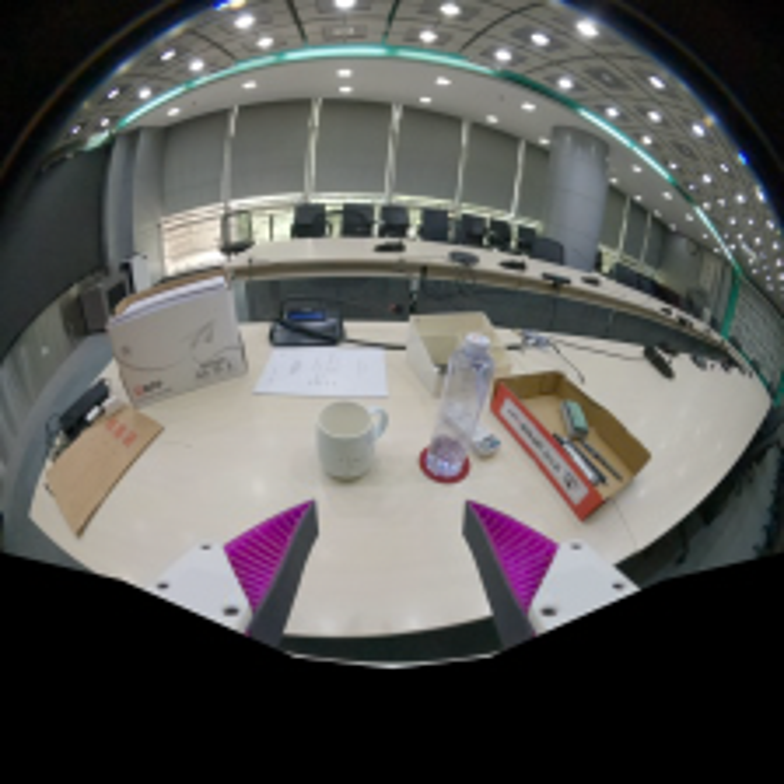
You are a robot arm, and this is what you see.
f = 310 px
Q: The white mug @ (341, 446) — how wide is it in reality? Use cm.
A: Around 8.4 centimeters across.
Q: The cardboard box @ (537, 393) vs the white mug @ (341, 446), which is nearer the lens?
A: The white mug is closest.
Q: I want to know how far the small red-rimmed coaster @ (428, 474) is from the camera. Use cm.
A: That's 49.1 centimeters.
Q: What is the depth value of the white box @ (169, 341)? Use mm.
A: Approximately 510 millimeters.
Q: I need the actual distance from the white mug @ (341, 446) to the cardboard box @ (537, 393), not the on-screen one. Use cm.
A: Looks like 51.5 centimeters.
